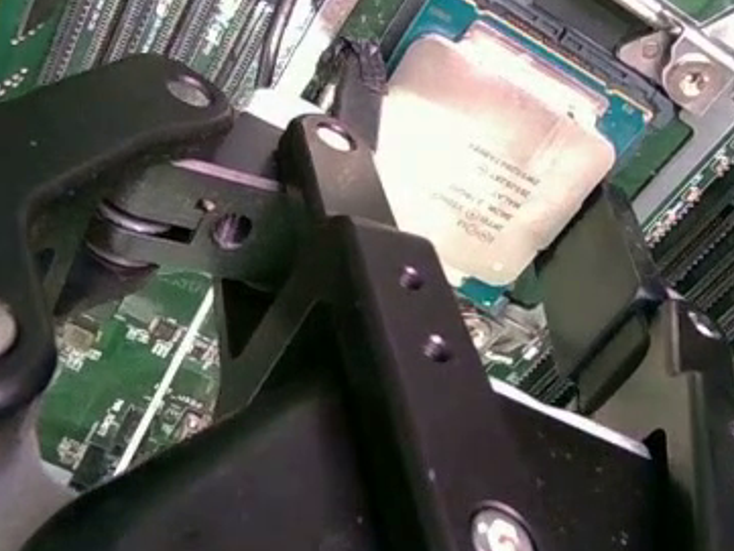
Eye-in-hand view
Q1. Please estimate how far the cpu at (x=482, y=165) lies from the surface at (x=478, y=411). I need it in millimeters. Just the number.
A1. 77

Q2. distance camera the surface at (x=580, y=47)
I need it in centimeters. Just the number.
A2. 13.8

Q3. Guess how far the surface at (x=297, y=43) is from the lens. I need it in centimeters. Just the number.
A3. 14.5

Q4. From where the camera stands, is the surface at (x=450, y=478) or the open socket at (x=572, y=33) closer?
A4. surface at (x=450, y=478)

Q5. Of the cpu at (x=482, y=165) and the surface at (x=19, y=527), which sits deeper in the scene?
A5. cpu at (x=482, y=165)

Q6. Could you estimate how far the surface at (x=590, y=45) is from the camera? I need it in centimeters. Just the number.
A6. 13.8

